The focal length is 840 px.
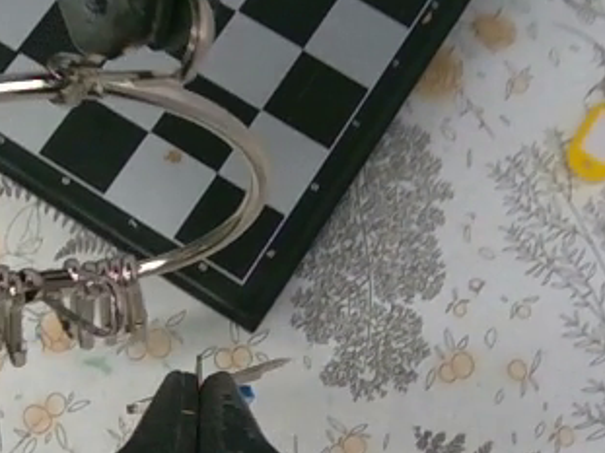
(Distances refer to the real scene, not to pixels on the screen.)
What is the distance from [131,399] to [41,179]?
10.3 cm

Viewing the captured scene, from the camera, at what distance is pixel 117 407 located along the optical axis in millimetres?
351

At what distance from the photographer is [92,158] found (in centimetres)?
36.3

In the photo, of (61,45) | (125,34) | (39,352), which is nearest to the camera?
(125,34)

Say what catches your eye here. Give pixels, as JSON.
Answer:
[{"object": "keyring", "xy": [43, 294]}]

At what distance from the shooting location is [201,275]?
1.155 ft

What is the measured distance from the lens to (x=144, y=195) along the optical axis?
36.0 centimetres

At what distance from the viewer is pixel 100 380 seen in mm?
354

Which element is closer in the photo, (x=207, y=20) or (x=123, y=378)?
(x=207, y=20)

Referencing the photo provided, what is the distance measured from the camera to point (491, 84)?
1.373 ft

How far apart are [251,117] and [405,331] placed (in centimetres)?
11.6

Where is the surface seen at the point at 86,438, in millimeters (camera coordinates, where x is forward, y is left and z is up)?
(345, 92, -90)

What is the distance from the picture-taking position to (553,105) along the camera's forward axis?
1.373 ft

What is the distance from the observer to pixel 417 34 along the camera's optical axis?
15.75 inches

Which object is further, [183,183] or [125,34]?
[183,183]

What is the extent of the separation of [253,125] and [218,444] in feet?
0.923

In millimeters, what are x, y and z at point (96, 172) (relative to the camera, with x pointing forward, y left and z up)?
(361, 90, 24)

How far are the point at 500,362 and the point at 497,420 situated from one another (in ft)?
0.084
